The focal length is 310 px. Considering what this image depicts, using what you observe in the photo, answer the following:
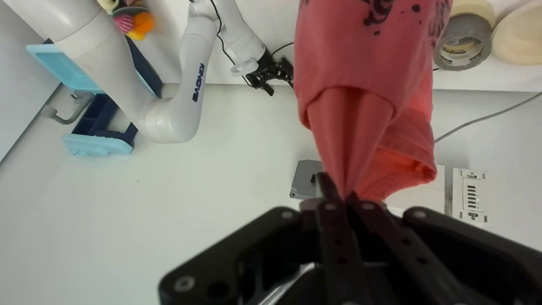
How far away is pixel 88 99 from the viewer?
46.58 inches

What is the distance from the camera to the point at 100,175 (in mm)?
1014

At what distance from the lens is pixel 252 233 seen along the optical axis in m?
0.108

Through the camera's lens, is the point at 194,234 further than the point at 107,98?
No

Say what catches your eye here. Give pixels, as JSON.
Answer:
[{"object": "sweater", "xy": [360, 63]}]

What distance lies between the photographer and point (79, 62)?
1.638 feet

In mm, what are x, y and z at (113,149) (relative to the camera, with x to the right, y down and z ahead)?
(-517, -11, 1010)

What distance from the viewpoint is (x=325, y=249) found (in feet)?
0.307

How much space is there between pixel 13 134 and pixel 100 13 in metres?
1.015

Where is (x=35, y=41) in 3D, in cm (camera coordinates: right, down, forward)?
(-90.5, -42.9, 118.9)

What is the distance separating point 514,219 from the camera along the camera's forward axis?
63.0 cm

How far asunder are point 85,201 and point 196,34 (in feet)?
2.142

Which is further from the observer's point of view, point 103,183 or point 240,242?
point 103,183

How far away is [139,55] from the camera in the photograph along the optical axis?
1.034 metres

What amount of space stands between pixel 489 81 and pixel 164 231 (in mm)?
908

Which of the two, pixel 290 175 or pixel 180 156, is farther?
pixel 180 156

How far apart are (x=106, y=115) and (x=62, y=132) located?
0.621 feet

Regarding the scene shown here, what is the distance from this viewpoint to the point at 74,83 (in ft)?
3.814
